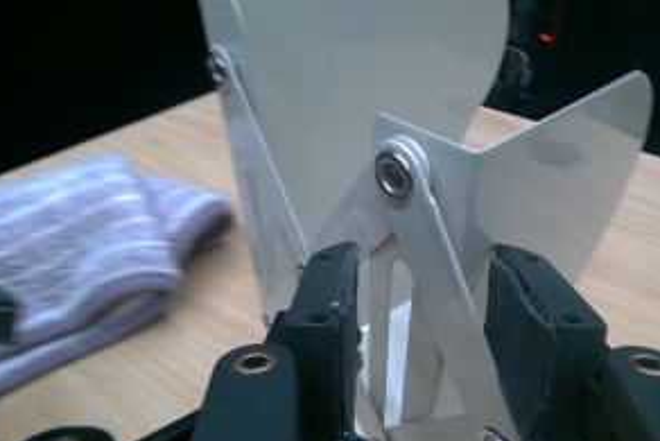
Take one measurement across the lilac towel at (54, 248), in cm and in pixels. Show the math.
Actual size ~ 9.4 cm
Opposite edges: (36, 176), (82, 354)
Apparent size = sqrt((82 - 36)**2 + (354 - 176)**2) = 184 px
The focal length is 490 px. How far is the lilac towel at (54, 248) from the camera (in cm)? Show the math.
Distance = focal length * actual size / apparent size = 490 * 9.4 / 184 = 25.0 cm
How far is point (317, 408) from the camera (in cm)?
7.7
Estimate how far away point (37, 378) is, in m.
0.23
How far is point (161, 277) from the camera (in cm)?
23.8
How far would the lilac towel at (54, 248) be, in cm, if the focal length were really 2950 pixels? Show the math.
Distance = focal length * actual size / apparent size = 2950 * 9.4 / 184 = 150.7 cm
